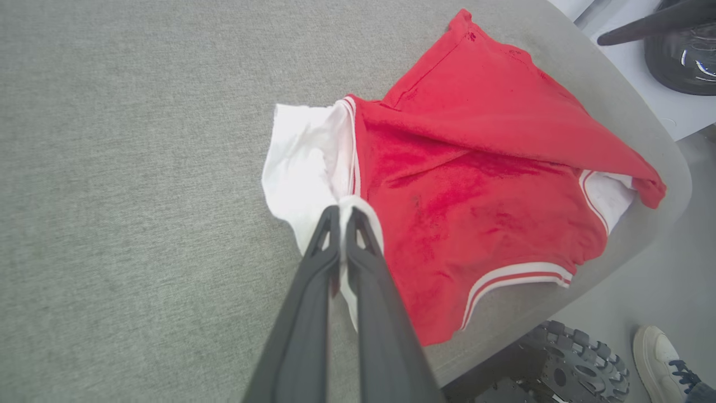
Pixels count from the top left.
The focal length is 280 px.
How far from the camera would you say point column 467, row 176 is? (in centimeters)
24.1
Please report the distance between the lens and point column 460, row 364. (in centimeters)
20.3
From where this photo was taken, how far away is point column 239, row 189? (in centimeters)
18.2
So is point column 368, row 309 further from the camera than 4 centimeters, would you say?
yes
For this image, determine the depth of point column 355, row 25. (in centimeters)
28.5
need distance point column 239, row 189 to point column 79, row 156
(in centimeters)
9.8
